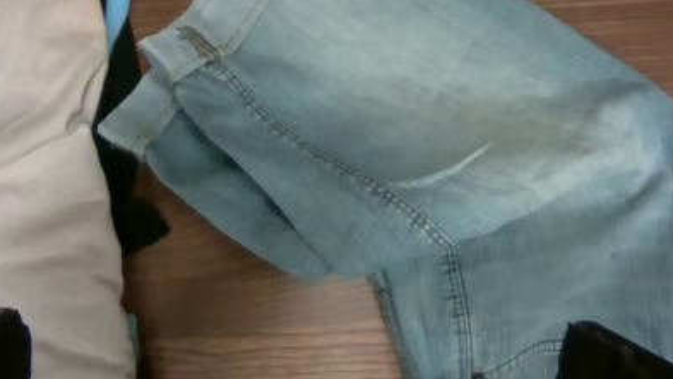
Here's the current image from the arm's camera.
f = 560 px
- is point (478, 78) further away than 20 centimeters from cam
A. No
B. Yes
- B
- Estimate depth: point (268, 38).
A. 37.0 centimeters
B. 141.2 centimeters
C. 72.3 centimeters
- A
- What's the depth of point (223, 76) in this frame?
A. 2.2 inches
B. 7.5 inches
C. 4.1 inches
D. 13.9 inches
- D
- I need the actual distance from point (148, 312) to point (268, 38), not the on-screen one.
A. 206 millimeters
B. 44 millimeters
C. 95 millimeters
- A
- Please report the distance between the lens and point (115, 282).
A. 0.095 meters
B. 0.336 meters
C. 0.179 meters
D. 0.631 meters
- B
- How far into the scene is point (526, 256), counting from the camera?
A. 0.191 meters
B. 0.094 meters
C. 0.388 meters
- C
